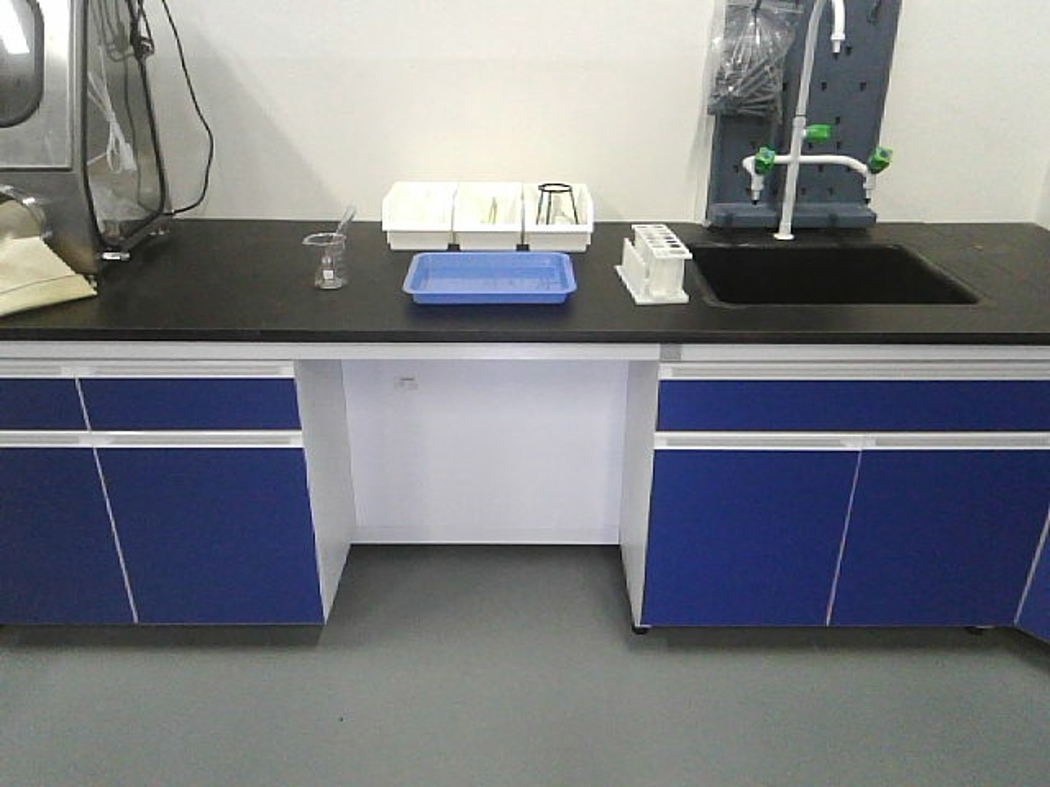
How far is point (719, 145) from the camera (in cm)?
197.0
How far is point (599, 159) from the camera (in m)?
2.018
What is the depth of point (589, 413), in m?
1.906
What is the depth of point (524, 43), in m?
1.910
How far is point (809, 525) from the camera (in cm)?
163.3
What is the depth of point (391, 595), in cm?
196.5
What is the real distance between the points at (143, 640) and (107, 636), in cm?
10.1
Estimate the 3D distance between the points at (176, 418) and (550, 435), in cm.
81.8
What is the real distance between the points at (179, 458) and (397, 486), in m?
0.552
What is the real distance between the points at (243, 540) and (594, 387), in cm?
83.0
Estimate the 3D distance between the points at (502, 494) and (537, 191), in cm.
74.8
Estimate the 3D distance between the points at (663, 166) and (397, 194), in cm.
65.9
